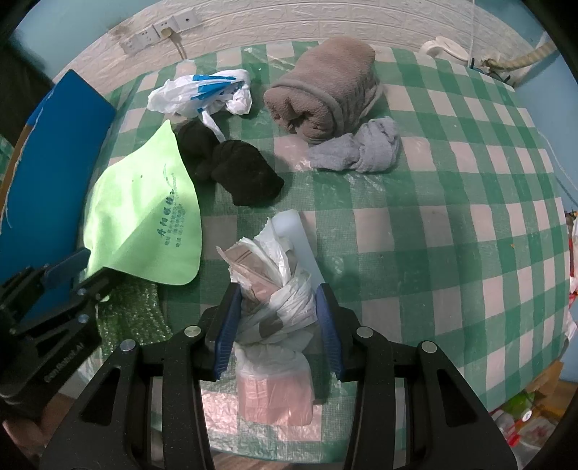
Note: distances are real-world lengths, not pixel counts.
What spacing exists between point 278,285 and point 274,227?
0.05m

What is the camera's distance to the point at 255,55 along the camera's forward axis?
189 millimetres

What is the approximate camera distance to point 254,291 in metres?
0.11

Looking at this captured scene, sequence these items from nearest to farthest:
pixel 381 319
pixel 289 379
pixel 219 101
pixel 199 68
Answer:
1. pixel 289 379
2. pixel 381 319
3. pixel 219 101
4. pixel 199 68

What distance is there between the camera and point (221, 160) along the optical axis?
0.505 ft

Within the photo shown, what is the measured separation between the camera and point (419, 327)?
0.438 feet

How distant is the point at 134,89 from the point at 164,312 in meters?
0.29

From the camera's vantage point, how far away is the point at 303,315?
4.50 inches

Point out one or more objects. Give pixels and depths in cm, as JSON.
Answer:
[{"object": "knotted white bag", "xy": [278, 311], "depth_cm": 11.1}]

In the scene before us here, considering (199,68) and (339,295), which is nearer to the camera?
(339,295)

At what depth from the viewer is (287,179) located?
17.6 centimetres

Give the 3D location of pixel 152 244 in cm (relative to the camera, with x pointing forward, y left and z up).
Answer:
(15.4, 9.9, -0.8)

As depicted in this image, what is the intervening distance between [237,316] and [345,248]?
0.310ft

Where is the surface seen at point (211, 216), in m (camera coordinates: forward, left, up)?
(0.174, 0.055, 0.015)

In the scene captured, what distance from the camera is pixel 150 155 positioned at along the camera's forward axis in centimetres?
17.6

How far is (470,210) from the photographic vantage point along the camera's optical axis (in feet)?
0.49

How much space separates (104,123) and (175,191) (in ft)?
0.66

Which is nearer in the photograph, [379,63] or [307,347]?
[307,347]
